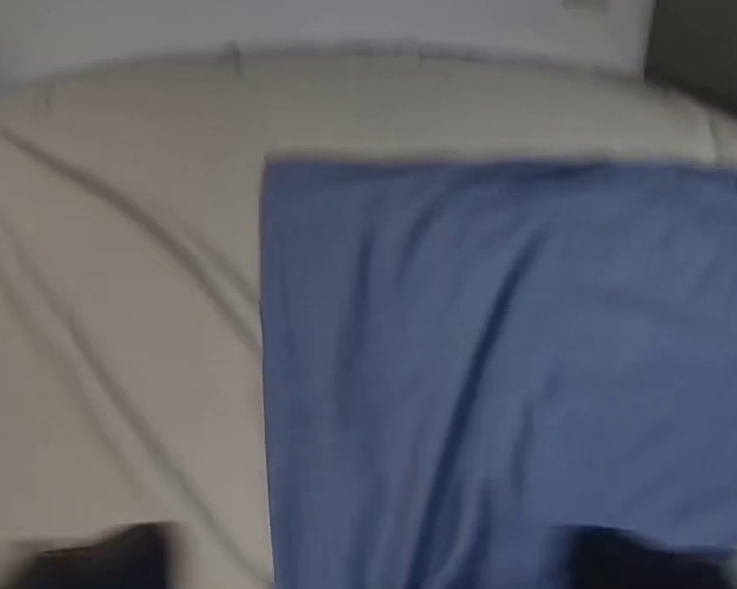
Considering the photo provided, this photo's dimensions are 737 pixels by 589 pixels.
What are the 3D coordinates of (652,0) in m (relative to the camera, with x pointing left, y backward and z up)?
(-0.909, -1.237, 0.954)

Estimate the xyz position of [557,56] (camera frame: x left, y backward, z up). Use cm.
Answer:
(-58.6, -135.3, 74.3)

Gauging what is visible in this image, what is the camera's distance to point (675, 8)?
1.141m

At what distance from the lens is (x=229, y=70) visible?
876mm

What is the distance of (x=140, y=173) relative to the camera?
482mm

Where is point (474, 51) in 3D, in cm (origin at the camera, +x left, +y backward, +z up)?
(-29.1, -123.8, 67.2)

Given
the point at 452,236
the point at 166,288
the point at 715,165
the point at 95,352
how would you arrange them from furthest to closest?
the point at 715,165
the point at 452,236
the point at 166,288
the point at 95,352

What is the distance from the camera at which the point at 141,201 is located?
43.0 cm

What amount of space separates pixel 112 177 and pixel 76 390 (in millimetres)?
309

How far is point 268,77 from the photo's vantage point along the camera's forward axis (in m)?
0.821

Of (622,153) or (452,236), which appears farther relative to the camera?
(622,153)

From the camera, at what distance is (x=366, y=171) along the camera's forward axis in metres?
0.487

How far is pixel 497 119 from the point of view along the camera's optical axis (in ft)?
2.177

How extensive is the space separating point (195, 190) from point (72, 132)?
12.99 inches

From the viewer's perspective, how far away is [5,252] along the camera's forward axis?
14.07 inches

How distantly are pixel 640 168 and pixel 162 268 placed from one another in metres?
0.536

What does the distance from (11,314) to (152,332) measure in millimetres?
121

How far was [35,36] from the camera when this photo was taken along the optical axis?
1.101m

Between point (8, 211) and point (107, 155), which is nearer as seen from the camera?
point (8, 211)

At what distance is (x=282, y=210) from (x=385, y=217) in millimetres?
89

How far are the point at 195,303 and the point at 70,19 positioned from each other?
133.3cm

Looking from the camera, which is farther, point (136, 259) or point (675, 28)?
point (675, 28)

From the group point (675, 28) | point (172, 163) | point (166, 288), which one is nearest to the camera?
point (166, 288)
